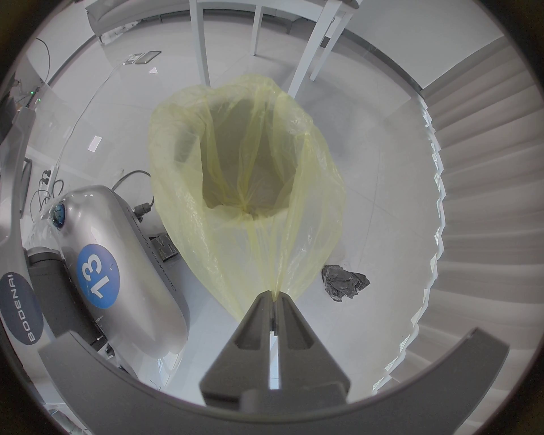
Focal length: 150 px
What's the depth to pixel (199, 309)? Give it in centimetres.
38.0 cm, roughly.
Depth check: which is nearer the camera, pixel (377, 147) or pixel (373, 309)?
Pixel (373, 309) is nearer.
Measure the straight-line distance from pixel (336, 117) to pixel (199, 309). Give it in centimetres.
I'd say 88.9 cm.
Say the depth of pixel (376, 181). Give it in centimetres.
Close to 53.2 cm.
Of pixel (322, 305) and pixel (336, 117), which has the smaller depth?
Pretty sure it's pixel (322, 305).
Compute the norm of the vector from pixel (376, 181) to pixel (322, 305). Give it in centimetres.
approx 53.7 cm
Estimate the distance from the camera to pixel (144, 240). Give it in centimetres.
I'd say 20.4 cm.
Distance between pixel (377, 147) and pixel (144, 240) please
Give it in centimetres.
roughly 88.7 cm
